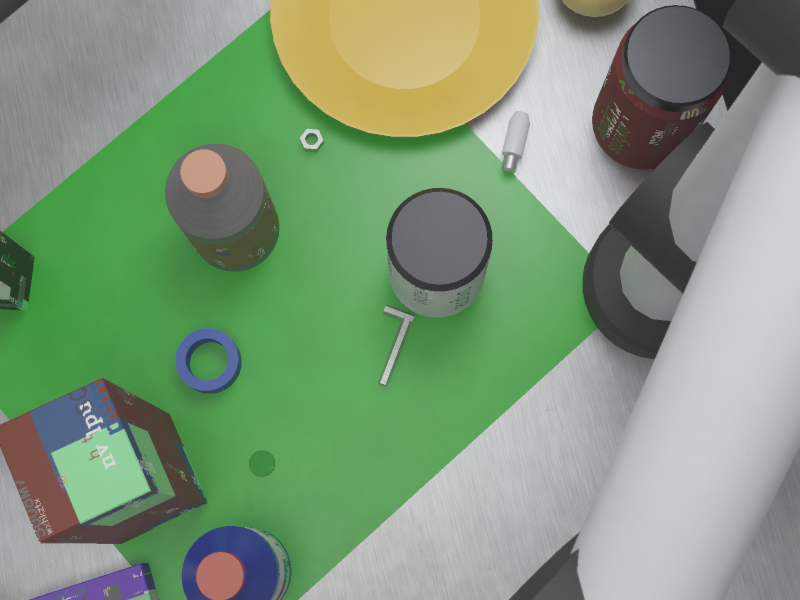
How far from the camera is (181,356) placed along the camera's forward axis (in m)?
0.942

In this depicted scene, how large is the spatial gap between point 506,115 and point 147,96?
0.943 ft

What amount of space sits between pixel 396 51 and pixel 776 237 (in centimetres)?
58.4

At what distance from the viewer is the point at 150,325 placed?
0.966m

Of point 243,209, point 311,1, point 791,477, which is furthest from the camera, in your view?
point 311,1

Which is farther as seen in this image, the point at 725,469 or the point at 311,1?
the point at 311,1

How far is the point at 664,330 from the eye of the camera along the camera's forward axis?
3.037ft

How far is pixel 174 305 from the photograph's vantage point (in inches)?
38.16

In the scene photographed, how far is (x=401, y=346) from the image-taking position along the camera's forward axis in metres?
0.956

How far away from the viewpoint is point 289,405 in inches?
37.53

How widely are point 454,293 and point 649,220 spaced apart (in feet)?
0.552

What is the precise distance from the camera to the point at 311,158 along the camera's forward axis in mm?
991

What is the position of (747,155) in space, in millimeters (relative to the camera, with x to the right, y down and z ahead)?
(134, -56, 483)

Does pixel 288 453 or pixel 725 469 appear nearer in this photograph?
pixel 725 469

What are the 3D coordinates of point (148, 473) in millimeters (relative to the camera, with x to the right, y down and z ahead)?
(-151, 104, 752)

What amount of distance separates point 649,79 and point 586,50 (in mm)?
165

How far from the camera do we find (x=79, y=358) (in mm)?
962

